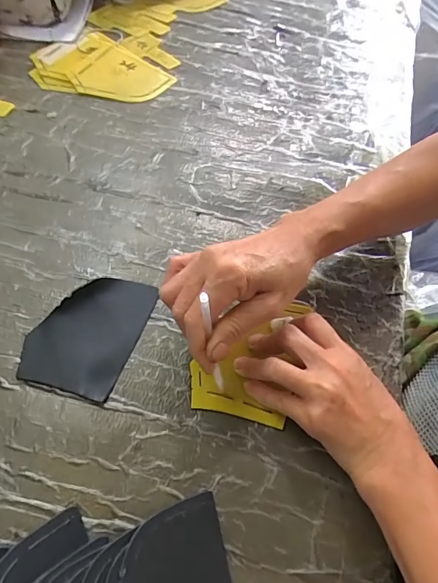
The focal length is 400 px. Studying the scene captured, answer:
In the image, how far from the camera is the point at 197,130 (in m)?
0.452

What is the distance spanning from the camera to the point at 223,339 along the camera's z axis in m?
0.280

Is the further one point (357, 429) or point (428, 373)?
point (428, 373)

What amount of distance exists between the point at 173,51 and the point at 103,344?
381 mm

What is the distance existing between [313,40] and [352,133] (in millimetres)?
167

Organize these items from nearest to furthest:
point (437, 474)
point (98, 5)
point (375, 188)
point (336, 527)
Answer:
point (437, 474) < point (336, 527) < point (375, 188) < point (98, 5)

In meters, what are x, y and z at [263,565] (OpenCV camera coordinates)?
(0.032, 0.192, 0.282)

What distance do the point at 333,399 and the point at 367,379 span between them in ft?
0.117

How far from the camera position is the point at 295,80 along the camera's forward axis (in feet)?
1.623

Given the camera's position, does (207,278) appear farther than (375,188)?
No

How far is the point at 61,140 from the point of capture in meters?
0.435

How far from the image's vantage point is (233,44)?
20.00 inches

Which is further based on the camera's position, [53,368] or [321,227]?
[53,368]

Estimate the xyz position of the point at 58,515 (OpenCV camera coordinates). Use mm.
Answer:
(-114, 159, 288)

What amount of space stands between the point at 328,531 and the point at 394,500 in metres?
0.065

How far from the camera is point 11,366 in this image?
0.335m

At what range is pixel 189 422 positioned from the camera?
1.057 ft

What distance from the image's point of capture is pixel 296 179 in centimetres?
42.6

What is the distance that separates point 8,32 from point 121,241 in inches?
13.28

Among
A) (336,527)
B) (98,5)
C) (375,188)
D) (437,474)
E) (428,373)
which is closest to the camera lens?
(437,474)

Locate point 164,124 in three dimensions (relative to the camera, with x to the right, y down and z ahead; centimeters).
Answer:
(-6.1, -18.7, 44.9)

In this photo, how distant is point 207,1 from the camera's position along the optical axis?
53.6 centimetres

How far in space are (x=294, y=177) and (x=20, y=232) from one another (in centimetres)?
28.2
